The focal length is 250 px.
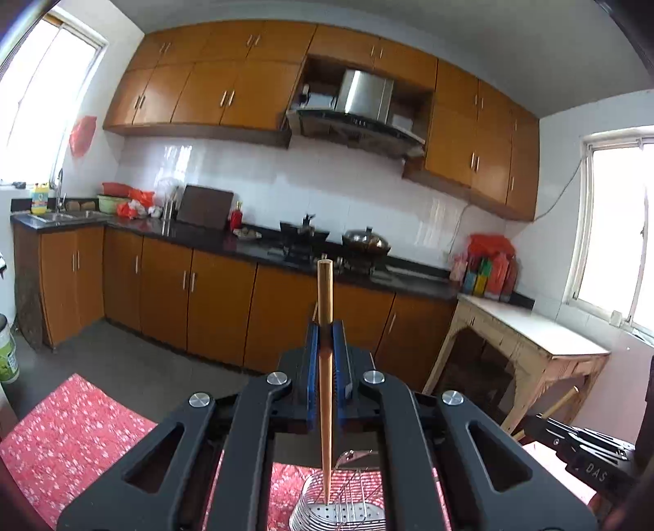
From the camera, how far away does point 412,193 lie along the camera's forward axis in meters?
1.76

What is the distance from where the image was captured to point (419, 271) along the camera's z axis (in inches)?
72.88

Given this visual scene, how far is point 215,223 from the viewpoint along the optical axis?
5.420 ft

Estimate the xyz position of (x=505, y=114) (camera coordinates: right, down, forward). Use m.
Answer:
(1.380, -1.168, 1.315)

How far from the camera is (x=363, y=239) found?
1.44 meters

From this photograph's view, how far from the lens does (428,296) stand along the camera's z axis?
1.32 m

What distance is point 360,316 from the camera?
1.32m

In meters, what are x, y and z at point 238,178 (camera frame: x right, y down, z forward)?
(-0.642, -0.637, 1.686)

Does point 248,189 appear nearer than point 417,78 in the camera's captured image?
No

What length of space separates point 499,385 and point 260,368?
52.85 inches

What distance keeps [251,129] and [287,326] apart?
3.831ft

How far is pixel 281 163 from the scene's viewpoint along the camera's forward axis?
1.68 m

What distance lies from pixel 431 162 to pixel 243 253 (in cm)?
122.4

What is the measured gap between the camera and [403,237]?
1814 millimetres

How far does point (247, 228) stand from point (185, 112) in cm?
95.3

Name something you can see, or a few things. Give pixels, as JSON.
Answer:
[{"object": "wire holder", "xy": [339, 510]}, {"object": "tabletop", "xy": [73, 433]}, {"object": "chopstick", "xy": [324, 367]}]

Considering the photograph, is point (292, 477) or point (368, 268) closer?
point (292, 477)

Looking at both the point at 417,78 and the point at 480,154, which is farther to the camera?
the point at 480,154
